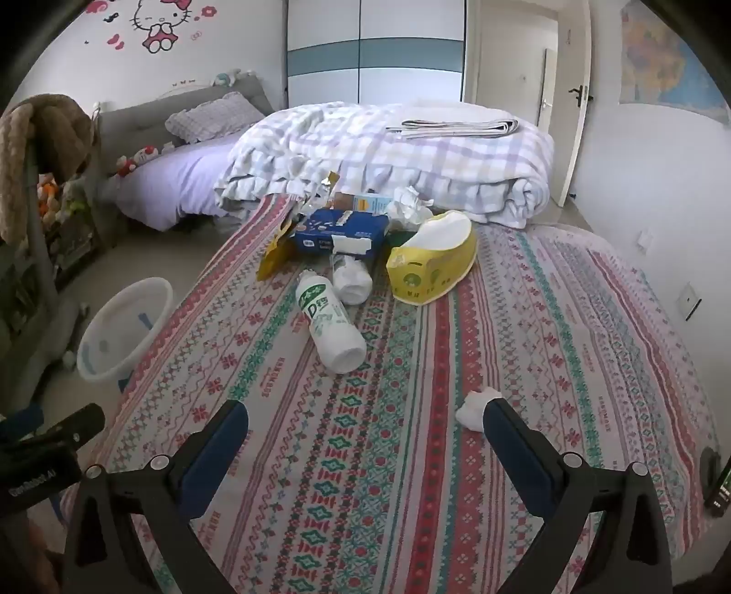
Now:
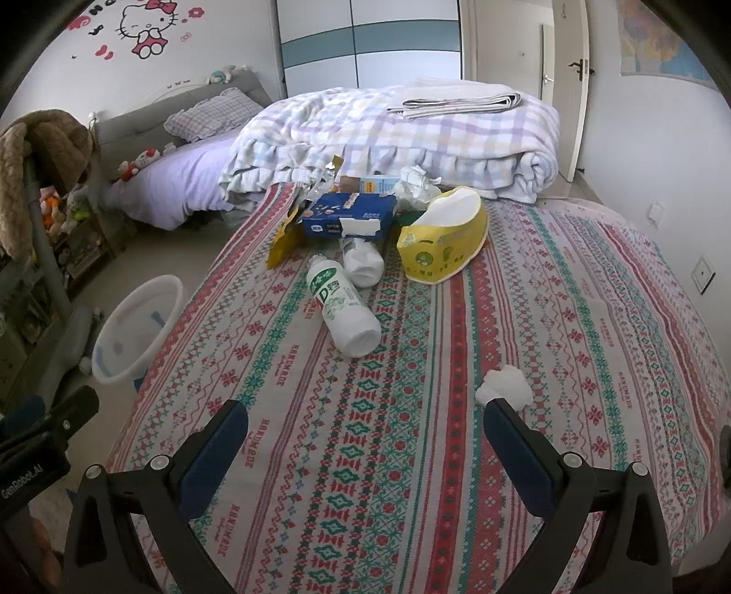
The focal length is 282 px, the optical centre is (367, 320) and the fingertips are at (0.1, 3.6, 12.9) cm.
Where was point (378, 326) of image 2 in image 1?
[363, 345]
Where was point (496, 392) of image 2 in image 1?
[475, 413]
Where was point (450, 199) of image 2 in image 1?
[441, 223]
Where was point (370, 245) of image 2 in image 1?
[360, 264]
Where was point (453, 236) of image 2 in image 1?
[442, 259]
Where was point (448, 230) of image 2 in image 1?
[437, 253]
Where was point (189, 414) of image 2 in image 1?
[173, 419]
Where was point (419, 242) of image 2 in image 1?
[408, 263]
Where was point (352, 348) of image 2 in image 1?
[337, 364]
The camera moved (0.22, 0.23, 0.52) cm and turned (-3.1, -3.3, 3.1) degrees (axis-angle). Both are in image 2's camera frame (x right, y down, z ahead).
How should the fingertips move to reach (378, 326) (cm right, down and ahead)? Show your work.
Same point in image 1: (363, 345)
Lens distortion: small
Without the rotation = (363, 345) rotated by (3.1, 3.3, -3.1) degrees = (380, 329)
Shift in y = 329 - 326 = 3 px, too small to triangulate
Depth by eye ≈ 21.1 cm
Right of the camera = (x - centre x) × depth / focal length = (378 - 367) × 21.1 / 282 = 0.8 cm
Down from the camera = (y - centre y) × depth / focal length = (326 - 320) × 21.1 / 282 = 0.4 cm
From the fingertips = (right, down, depth) - fingertips = (0.8, 0.4, 21.1) - (0.1, 3.6, 12.9) = (0.7, -3.2, 8.2) cm
Would closing now pinch that exact spot? no
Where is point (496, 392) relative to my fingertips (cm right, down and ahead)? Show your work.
Same point in image 1: (475, 413)
Lens distortion: too large to triangulate
Depth by eye ≈ 17.8 cm
Right of the camera ≈ 9.0 cm
Down from the camera ≈ 5.1 cm
From the fingertips = (right, down, depth) - fingertips = (9.0, 5.1, 17.8) - (0.1, 3.6, 12.9) = (8.9, 1.5, 4.9) cm
Would closing now pinch that exact spot? no
